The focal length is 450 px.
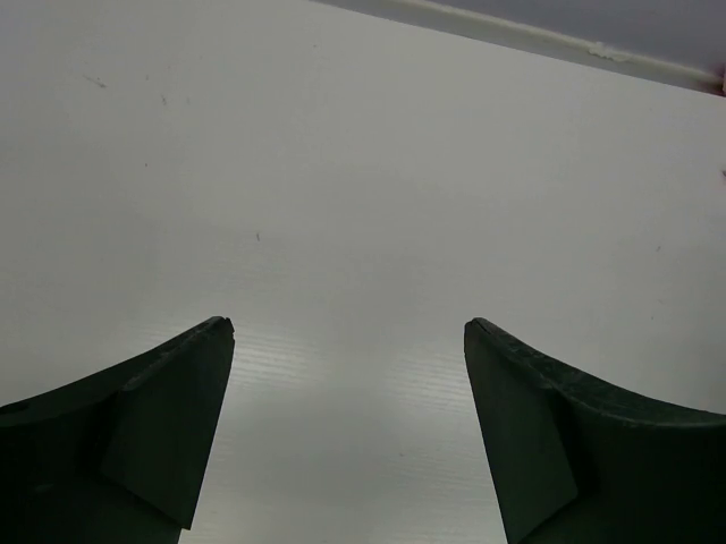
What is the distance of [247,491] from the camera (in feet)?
0.991

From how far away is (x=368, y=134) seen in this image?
38.9cm

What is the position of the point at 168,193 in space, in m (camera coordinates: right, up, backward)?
(-0.155, 0.067, -0.346)

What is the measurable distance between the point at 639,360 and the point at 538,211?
0.155 metres

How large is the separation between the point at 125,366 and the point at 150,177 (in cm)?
29.0

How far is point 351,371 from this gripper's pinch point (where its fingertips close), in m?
0.193

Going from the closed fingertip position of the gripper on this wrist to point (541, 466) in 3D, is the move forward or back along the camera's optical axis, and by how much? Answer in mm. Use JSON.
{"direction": "back", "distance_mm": 62}

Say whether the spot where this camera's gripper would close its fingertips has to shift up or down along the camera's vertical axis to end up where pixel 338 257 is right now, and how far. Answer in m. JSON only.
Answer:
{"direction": "up", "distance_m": 0.033}

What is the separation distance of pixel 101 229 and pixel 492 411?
1.056ft

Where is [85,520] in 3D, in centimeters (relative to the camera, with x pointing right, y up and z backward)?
(-4.8, -4.1, -7.5)

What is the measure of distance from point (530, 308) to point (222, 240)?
0.257 meters

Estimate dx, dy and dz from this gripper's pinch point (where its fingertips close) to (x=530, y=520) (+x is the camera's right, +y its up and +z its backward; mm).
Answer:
(41, -36, 55)

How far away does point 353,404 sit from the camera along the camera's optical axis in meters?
0.329

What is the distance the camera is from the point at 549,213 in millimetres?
400

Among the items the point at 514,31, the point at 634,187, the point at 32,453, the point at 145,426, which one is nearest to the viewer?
the point at 32,453

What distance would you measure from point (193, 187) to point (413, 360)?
221 millimetres

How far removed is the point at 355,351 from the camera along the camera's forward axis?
339mm

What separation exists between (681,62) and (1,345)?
68.5cm

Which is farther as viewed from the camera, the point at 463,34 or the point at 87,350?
the point at 463,34

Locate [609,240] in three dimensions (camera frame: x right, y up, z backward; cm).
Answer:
(22.3, 3.5, -40.3)

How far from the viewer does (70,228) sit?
32.7cm

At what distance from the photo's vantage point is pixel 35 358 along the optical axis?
0.300 meters

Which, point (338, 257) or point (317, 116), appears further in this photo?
point (317, 116)

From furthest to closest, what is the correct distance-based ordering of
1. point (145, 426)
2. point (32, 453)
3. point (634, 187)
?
point (634, 187)
point (145, 426)
point (32, 453)

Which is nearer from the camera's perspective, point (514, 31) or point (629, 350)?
point (629, 350)

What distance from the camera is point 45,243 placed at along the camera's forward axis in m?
0.321

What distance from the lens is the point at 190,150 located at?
1.174 feet
